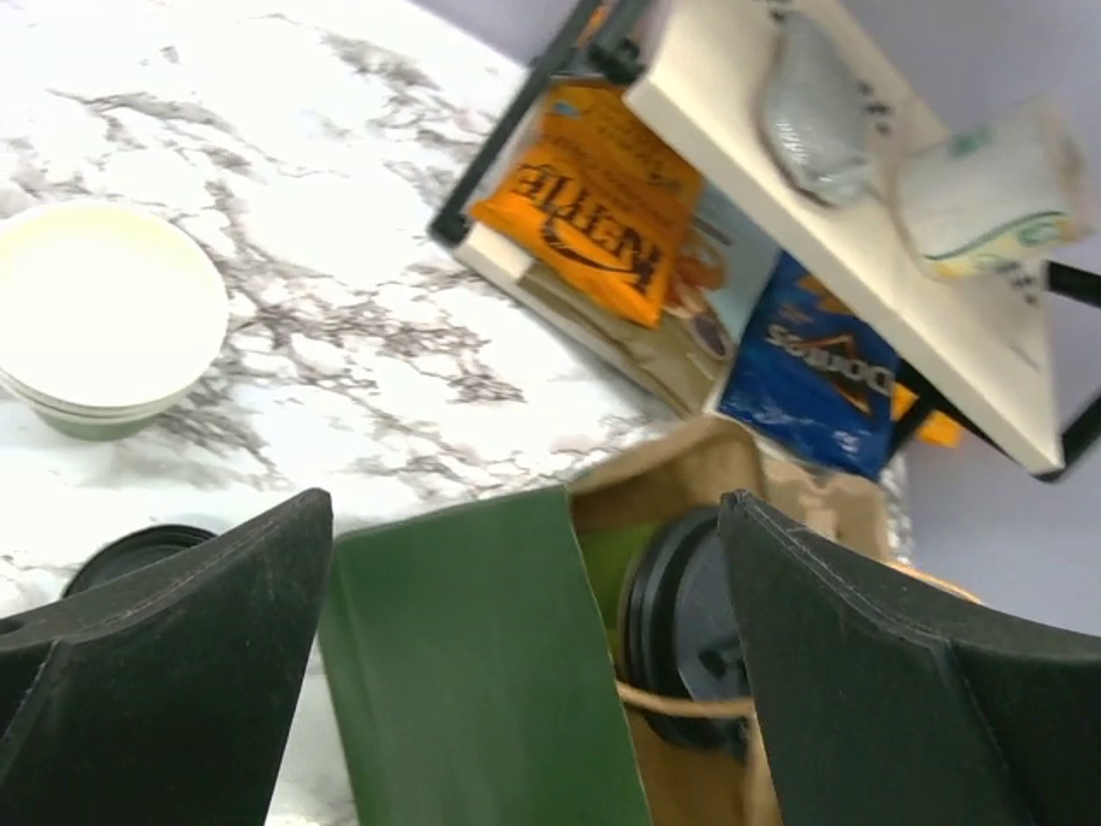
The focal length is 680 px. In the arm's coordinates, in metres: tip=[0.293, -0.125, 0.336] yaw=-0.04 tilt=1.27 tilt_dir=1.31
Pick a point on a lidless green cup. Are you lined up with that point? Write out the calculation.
Lidless green cup: at (104, 310)
Spot straight below the gripper: (241, 594)
Offset right in the picture ≈ -0.092 m
Offset up in the picture ≈ 0.098 m
Picture right, in the arm's axes = (cos(yaw), sin(yaw)) = (cos(-0.04), sin(-0.04)) = (0.999, -0.040)
Picture up, in the arm's axes = (-sin(yaw), cos(yaw)) = (0.040, 0.999)
Move = offset right * picture right + offset up * picture up = -0.092 * (0.999, -0.040) + 0.098 * (0.040, 0.999) = (-0.088, 0.102) m
New position = tip + move = (0.293, -0.125) + (-0.088, 0.102) = (0.205, -0.023) m
Distance to move = sqrt((-0.088)^2 + 0.102^2) = 0.135 m
Lined up (within 0.02 m)? 0.135 >= 0.02, so no
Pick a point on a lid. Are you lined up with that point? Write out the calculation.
Lid: at (688, 620)
Spot straight below the gripper: (241, 594)
Offset right in the picture ≈ 0.093 m
Offset up in the picture ≈ -0.021 m
Picture right, in the arm's axes = (cos(yaw), sin(yaw)) = (cos(-0.04), sin(-0.04)) = (0.999, -0.040)
Picture up, in the arm's axes = (-sin(yaw), cos(yaw)) = (0.040, 0.999)
Move = offset right * picture right + offset up * picture up = 0.093 * (0.999, -0.040) + (-0.021) * (0.040, 0.999) = (0.092, -0.025) m
New position = tip + move = (0.293, -0.125) + (0.092, -0.025) = (0.385, -0.150) m
Distance to move = sqrt(0.092^2 + (-0.025)^2) = 0.095 m
Lined up (within 0.02 m)? 0.095 >= 0.02, so no
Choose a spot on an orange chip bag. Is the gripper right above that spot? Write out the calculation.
Orange chip bag: at (585, 207)
Spot straight below the gripper: (241, 594)
Offset right in the picture ≈ 0.195 m
Offset up in the picture ≈ 0.299 m
Picture right, in the arm's axes = (cos(yaw), sin(yaw)) = (cos(-0.04), sin(-0.04)) = (0.999, -0.040)
Picture up, in the arm's axes = (-sin(yaw), cos(yaw)) = (0.040, 0.999)
Move = offset right * picture right + offset up * picture up = 0.195 * (0.999, -0.040) + 0.299 * (0.040, 0.999) = (0.207, 0.291) m
New position = tip + move = (0.293, -0.125) + (0.207, 0.291) = (0.500, 0.166) m
Distance to move = sqrt(0.207^2 + 0.291^2) = 0.357 m
Lined up (within 0.02 m)? 0.357 >= 0.02, so no
